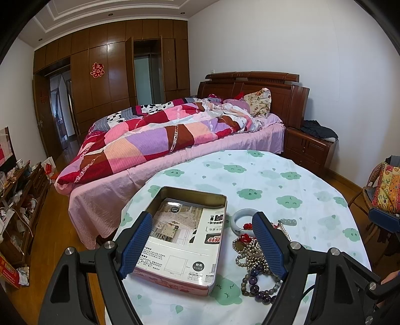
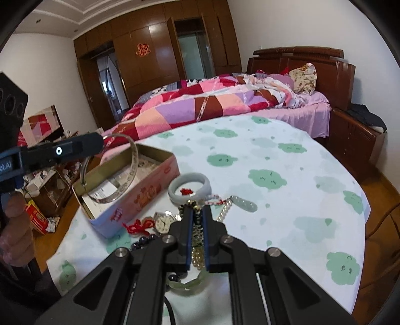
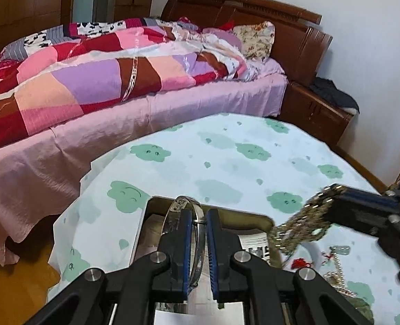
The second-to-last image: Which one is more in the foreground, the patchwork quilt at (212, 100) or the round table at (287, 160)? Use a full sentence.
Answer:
Between the patchwork quilt at (212, 100) and the round table at (287, 160), the one that comes first in depth is the round table.
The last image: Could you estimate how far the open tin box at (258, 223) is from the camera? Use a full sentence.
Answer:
Seen from the camera, the open tin box at (258, 223) lies at a depth of 0.8 ft.
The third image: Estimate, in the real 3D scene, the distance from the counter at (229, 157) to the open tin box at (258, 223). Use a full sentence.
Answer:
The actual distance between the counter at (229, 157) and the open tin box at (258, 223) is close to 0.5 ft.
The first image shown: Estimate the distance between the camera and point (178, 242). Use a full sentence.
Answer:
Seen from the camera, point (178, 242) lies at a depth of 0.9 ft.
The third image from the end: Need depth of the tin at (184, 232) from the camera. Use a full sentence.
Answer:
From the lens, the tin at (184, 232) is about 0.9 ft away.
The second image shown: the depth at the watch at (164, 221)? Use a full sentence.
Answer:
The estimated depth of the watch at (164, 221) from the camera is 0.7 ft.
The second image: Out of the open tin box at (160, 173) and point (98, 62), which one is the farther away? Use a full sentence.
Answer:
Checking the open tin box at (160, 173) against point (98, 62), the farther from the camera turns out to be point (98, 62).
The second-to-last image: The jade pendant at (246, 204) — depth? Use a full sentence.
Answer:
Relative to the camera, the jade pendant at (246, 204) sits at a depth of 0.7 ft.
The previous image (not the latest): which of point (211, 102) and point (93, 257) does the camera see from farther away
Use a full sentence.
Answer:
Comparing point (93, 257) and point (211, 102), the more distant object is point (211, 102).
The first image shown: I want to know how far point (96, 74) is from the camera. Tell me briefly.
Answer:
From the lens, point (96, 74) is about 6.6 ft away.
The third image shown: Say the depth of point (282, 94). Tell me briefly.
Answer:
The distance between the lens and point (282, 94) is 4.7 ft.
